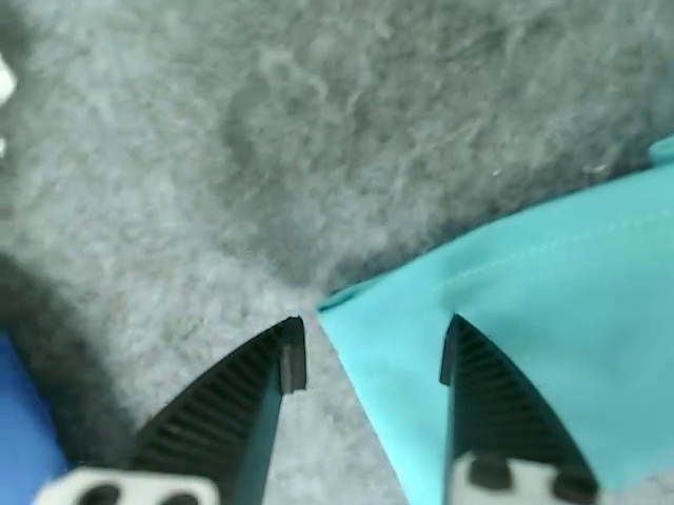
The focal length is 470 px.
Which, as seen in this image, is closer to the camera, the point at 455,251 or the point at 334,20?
the point at 334,20

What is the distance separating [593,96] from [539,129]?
1.4 cm

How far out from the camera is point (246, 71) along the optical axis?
10.4cm

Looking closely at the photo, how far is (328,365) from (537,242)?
0.07 m

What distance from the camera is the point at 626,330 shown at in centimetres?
12.3

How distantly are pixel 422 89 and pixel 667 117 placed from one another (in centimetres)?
6.0

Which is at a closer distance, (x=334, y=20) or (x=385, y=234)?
(x=334, y=20)

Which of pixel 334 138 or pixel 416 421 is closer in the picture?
pixel 334 138

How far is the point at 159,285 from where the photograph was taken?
0.13m

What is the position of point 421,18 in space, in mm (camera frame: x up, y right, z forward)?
(50, 18, 101)

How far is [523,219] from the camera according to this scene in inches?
4.64

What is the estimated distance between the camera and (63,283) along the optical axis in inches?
4.96

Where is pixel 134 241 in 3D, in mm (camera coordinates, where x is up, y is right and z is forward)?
(3, -51, 121)

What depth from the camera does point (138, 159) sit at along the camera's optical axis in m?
0.11

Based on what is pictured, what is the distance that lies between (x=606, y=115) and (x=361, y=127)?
5.8 cm

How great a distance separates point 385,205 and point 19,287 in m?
0.10

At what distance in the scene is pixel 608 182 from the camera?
0.396ft

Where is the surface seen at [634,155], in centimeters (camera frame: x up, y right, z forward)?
(2.4, 7.4, 11.8)

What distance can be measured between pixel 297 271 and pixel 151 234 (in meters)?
0.04

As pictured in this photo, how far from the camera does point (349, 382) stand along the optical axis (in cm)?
14.8

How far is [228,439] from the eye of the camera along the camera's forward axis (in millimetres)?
87
